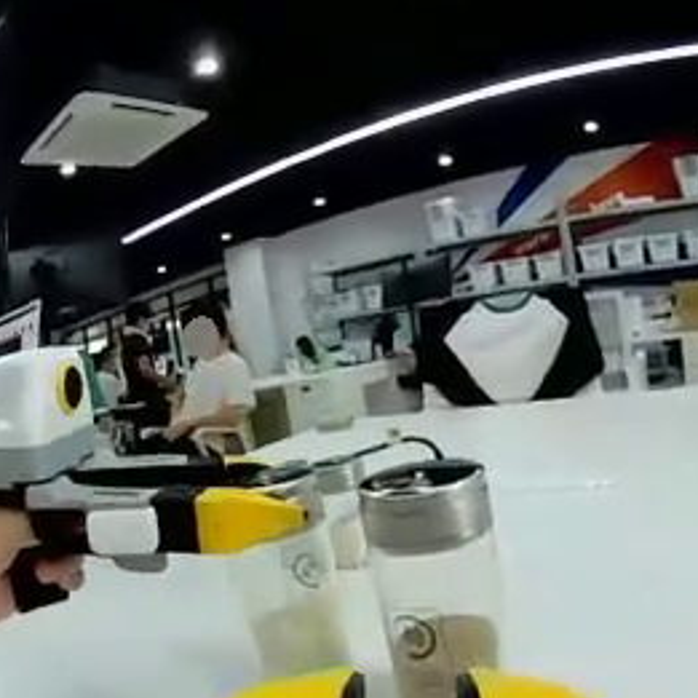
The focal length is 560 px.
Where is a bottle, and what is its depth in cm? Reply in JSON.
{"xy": [423, 512], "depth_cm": 20.9}
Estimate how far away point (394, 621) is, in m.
0.226
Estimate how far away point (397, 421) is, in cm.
124.4
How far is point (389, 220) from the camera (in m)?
5.490
